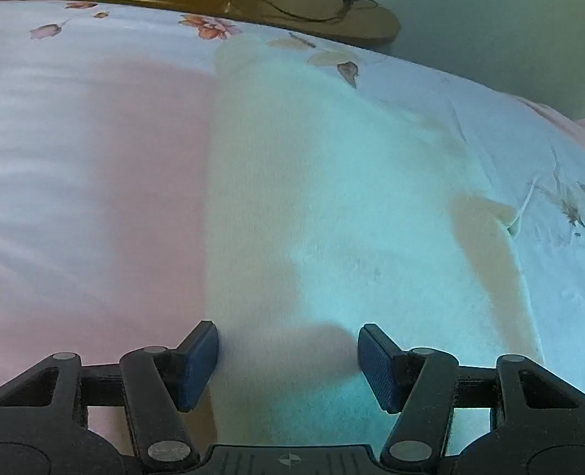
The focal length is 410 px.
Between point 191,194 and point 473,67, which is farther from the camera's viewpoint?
point 473,67

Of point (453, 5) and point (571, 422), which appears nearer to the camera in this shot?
point (571, 422)

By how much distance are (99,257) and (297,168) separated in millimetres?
101

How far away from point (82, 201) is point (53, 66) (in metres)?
0.153

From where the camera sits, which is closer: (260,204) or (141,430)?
(141,430)

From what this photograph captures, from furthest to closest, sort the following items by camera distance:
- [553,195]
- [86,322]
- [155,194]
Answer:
[553,195] > [155,194] > [86,322]

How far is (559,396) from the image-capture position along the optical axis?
72 millimetres

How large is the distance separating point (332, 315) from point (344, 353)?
0.60 inches

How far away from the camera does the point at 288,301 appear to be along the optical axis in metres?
0.148

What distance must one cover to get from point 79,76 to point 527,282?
369mm

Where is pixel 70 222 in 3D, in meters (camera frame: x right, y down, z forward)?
(-0.110, -0.007, 0.183)

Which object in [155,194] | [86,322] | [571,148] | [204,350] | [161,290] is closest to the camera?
[204,350]

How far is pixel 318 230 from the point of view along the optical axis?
0.560 feet

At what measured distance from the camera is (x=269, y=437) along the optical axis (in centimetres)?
12.2

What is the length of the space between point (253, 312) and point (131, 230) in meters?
0.087

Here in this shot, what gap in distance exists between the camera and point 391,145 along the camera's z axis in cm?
23.0

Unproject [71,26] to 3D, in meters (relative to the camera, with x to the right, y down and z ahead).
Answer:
(-0.209, -0.199, 0.310)

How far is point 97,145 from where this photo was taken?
224 mm

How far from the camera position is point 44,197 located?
0.187 metres

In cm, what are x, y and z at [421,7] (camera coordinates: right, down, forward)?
(39.1, -69.3, 106.2)

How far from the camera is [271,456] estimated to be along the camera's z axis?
61mm

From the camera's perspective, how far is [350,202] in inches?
7.32

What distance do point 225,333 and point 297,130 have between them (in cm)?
11.0
